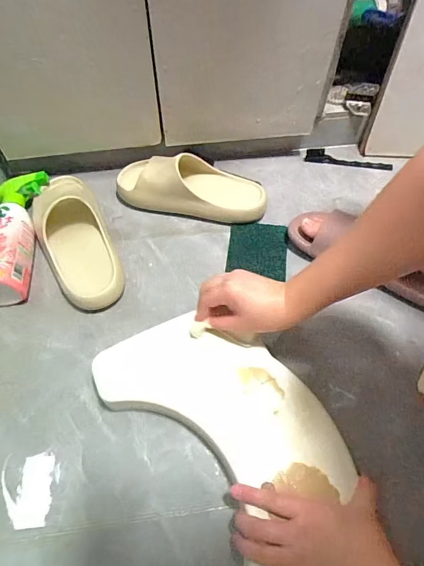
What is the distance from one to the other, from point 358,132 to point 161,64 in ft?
1.40

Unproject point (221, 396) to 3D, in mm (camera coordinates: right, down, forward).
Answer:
(12, 138, 437)

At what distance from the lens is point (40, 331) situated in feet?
1.71

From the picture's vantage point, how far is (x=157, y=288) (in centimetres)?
56.8

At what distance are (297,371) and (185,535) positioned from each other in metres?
0.24

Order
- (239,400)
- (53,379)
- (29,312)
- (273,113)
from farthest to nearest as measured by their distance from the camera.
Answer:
1. (273,113)
2. (29,312)
3. (53,379)
4. (239,400)

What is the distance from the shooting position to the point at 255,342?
0.47 meters

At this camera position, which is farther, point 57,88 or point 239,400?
point 57,88

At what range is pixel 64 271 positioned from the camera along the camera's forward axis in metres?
0.53

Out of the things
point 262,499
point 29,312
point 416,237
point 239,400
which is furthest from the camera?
point 29,312

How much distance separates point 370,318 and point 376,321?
11mm

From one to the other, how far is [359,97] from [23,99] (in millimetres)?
588

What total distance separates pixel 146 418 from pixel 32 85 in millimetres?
526

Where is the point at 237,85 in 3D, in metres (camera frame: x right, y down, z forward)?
(0.043, -0.332, 0.604)

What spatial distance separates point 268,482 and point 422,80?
27.25 inches

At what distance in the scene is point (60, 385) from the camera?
1.579 feet

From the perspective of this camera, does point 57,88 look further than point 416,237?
Yes

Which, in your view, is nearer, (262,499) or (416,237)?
(416,237)

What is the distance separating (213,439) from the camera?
41.6cm

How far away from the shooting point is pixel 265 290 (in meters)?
0.42

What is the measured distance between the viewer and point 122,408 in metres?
0.47

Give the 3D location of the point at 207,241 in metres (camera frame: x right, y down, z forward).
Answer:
(-0.008, -0.072, 0.618)

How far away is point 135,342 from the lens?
472 millimetres
